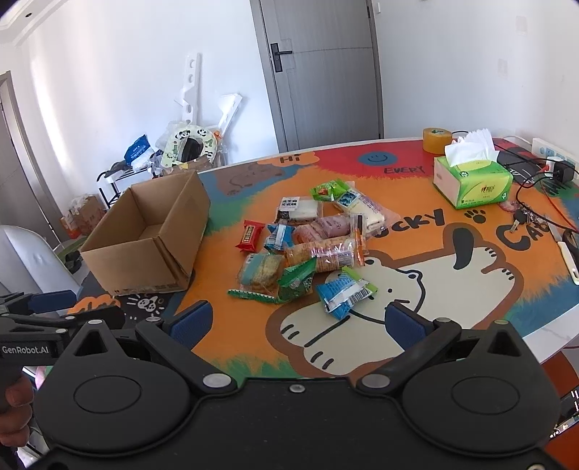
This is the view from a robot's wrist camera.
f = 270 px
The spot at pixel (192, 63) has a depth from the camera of 155.1 centimetres.
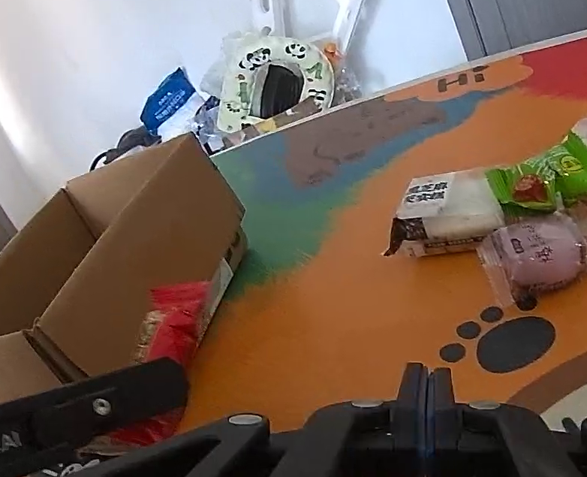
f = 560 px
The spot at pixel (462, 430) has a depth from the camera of 9.6 centimetres.
